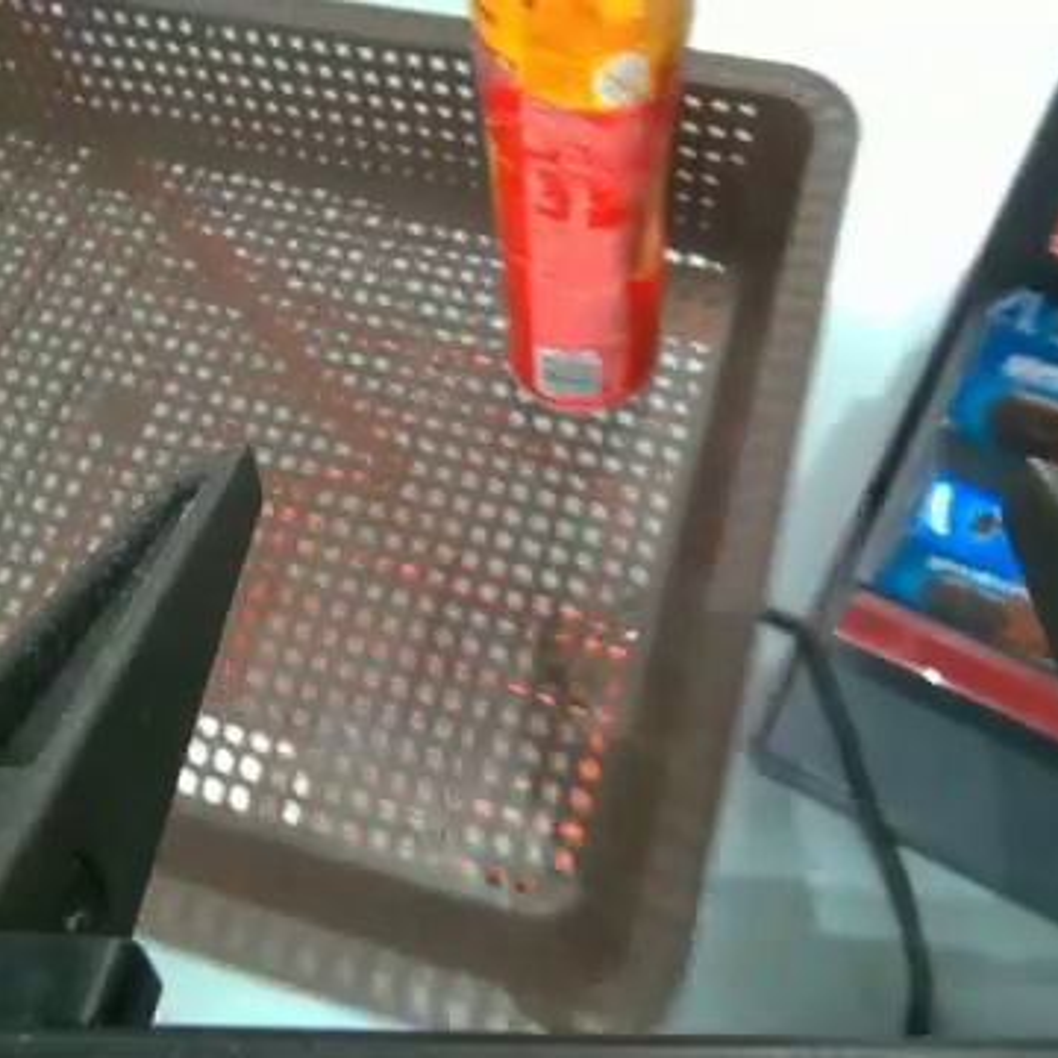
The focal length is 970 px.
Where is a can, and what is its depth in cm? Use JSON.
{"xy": [577, 57], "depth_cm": 23.6}
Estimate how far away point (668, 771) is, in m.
0.26
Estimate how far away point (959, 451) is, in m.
0.64
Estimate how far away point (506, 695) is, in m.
0.34
